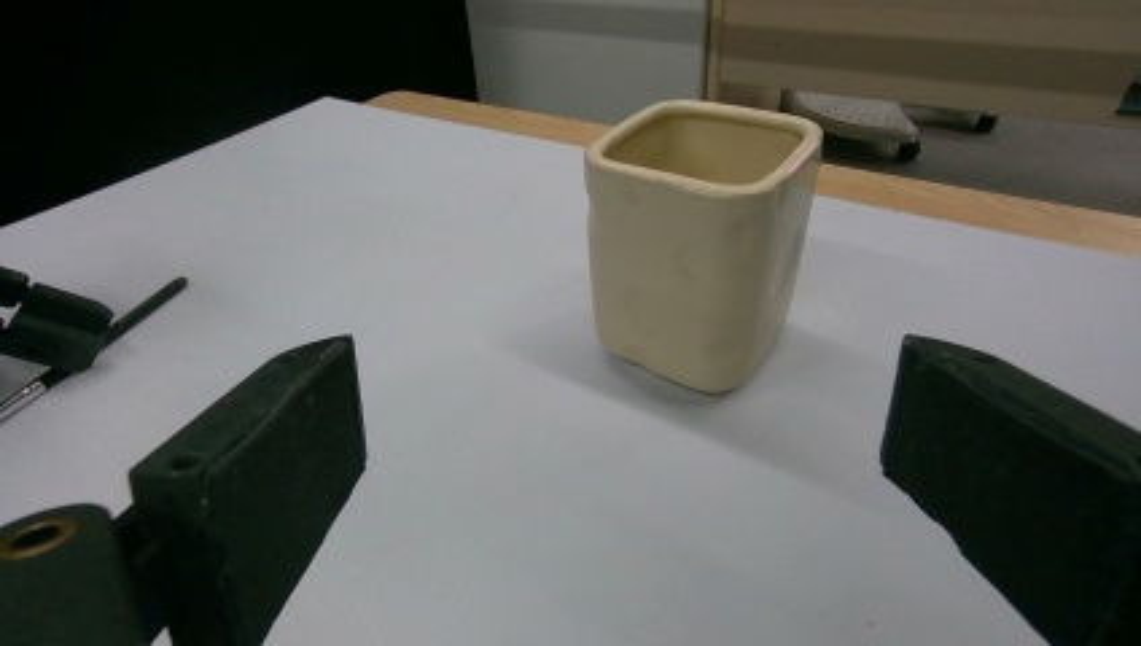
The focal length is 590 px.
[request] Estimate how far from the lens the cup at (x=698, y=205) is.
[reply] 20.7 cm
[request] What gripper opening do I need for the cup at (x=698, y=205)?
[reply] 9.3 cm
